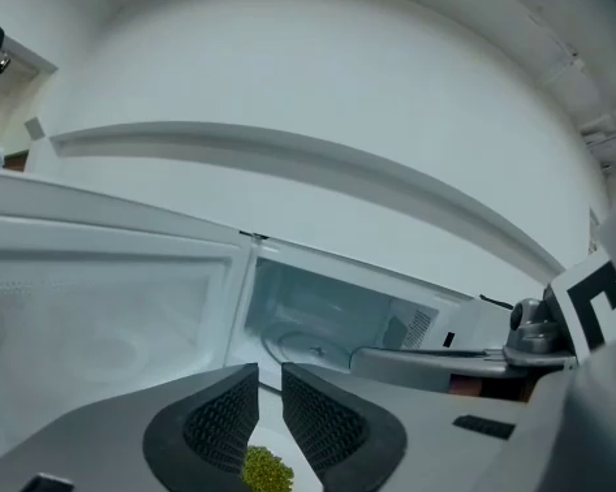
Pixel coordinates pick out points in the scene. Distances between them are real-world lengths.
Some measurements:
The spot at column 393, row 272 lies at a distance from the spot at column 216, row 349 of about 278 mm.
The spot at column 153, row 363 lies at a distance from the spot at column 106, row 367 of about 59 mm.
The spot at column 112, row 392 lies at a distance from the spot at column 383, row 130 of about 1084 mm.
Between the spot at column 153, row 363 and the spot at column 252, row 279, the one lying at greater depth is the spot at column 252, row 279.
